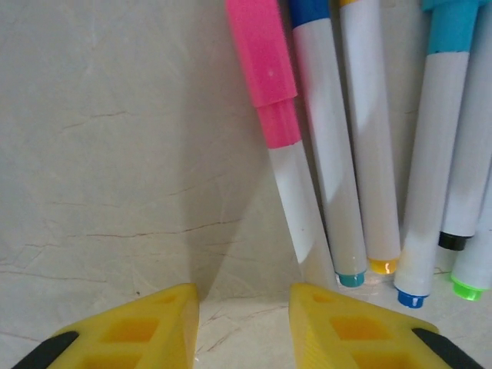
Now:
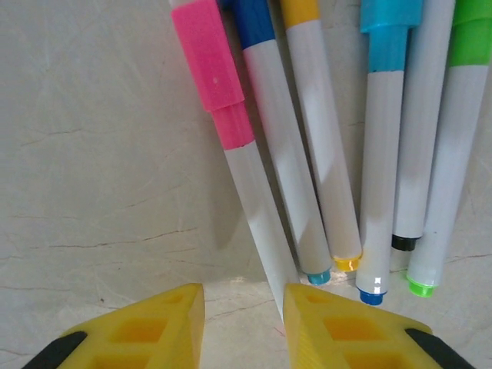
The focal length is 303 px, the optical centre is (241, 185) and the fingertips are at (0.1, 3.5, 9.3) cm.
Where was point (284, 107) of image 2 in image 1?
[332, 93]
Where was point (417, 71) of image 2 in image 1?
[486, 51]
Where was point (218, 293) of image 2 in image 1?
[258, 289]
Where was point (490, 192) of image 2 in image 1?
out of view
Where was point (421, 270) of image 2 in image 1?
[471, 271]
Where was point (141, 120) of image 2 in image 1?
[186, 103]
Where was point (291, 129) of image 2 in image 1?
[338, 119]
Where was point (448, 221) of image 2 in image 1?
out of view
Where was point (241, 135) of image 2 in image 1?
[289, 134]
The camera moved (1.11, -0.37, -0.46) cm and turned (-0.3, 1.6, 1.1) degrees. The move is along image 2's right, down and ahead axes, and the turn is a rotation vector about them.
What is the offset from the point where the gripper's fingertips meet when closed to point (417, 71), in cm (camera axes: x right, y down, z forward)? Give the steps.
Match in image 1: (486, 51)
Lens distortion: small
With the camera's turn undone = (486, 51) rotated by (0.3, -1.6, -1.1) degrees = (470, 48)
Disparity in x = 470 - 417 = 53 px
Pixels from centre = 470 - 241 = 229 px
Depth = (focal length · move right - pixels from centre · move ahead) / disparity = (303 · 1.11 - 229 · (-0.46)) / 53 = (336.33 - (-105.34)) / 53 = 441.67 / 53 = 8.3 cm
Right of the camera = (x - centre x) · depth / focal length = (417 - 241) · 8.3 / 303 = 4.8 cm
Down from the camera = (y - centre y) · depth / focal length = (71 - 185) · 8.3 / 303 = -3.1 cm
Offset = (right, down, depth) - fingertips = (4.8, -3.1, 8.3) - (0.1, 3.5, 9.3) = (4.7, -6.6, -1.0) cm
Would closing now pinch that exact spot? no
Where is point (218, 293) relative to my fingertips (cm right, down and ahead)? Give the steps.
Match in image 1: (258, 289)
Lens distortion: small
With the camera's turn undone = (258, 289) rotated by (0.3, -1.6, -1.1) degrees = (251, 287)
Disparity in x = 251 - 218 = 33 px
Pixels from centre = 251 - 241 = 10 px
Depth = (focal length · move right - pixels from centre · move ahead) / disparity = (303 · 1.11 - 10 · (-0.46)) / 33 = (336.33 - (-4.6)) / 33 = 340.93 / 33 = 10.3 cm
Right of the camera = (x - centre x) · depth / focal length = (218 - 241) · 10.3 / 303 = -0.8 cm
Down from the camera = (y - centre y) · depth / focal length = (293 - 185) · 10.3 / 303 = 3.7 cm
Offset = (right, down, depth) - fingertips = (-0.8, 3.7, 10.3) - (0.1, 3.5, 9.3) = (-0.9, 0.2, 1.0) cm
Would closing now pinch that exact spot? maybe
